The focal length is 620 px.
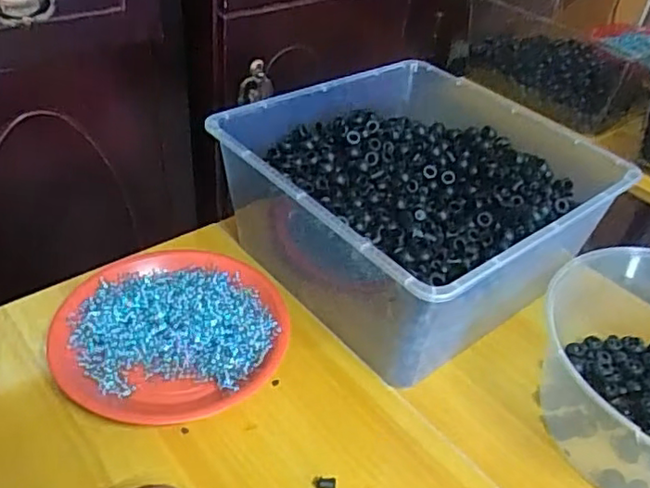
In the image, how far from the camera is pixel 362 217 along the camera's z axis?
0.56 m

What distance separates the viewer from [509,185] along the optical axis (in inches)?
24.79

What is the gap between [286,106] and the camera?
0.65 m

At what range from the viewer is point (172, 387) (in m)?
0.52

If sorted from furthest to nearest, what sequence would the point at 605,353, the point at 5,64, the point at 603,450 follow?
1. the point at 5,64
2. the point at 605,353
3. the point at 603,450

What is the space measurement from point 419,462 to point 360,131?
0.34m

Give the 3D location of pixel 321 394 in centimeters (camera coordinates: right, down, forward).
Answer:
(-0.3, 12.7, 52.7)

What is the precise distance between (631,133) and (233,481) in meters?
0.86

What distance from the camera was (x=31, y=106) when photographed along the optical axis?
684 millimetres

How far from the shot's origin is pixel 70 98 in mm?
704

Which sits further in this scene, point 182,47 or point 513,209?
point 182,47

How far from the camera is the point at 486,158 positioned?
668 millimetres

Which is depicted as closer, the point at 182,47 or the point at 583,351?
the point at 583,351

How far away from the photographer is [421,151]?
2.217 ft

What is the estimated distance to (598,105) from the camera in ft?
3.18

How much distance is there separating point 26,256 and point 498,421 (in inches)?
22.22

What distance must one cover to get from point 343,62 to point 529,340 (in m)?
0.46

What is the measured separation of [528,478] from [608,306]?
20.0cm

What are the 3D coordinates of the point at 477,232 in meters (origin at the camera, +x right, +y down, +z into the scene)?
(0.140, -0.010, 0.569)

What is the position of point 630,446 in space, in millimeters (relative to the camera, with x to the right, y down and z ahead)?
(248, 165, 504)

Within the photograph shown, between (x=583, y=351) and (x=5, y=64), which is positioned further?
(x=5, y=64)

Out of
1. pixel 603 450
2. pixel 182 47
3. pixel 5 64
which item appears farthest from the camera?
pixel 182 47

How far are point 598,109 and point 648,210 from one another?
19.4cm
